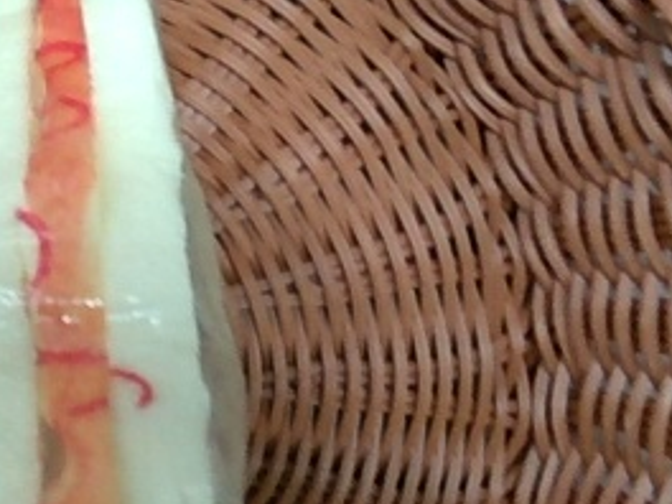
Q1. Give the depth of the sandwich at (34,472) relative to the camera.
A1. Roughly 11.5 centimetres from the viewpoint.

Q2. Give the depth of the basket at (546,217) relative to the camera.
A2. Roughly 20.6 centimetres from the viewpoint.

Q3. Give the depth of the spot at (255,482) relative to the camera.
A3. Roughly 21.3 centimetres from the viewpoint.

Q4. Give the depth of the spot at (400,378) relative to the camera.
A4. Roughly 21.1 centimetres from the viewpoint.

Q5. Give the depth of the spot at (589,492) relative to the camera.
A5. Roughly 20.5 centimetres from the viewpoint.

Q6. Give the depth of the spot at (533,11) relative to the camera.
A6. Roughly 18.7 centimetres from the viewpoint.

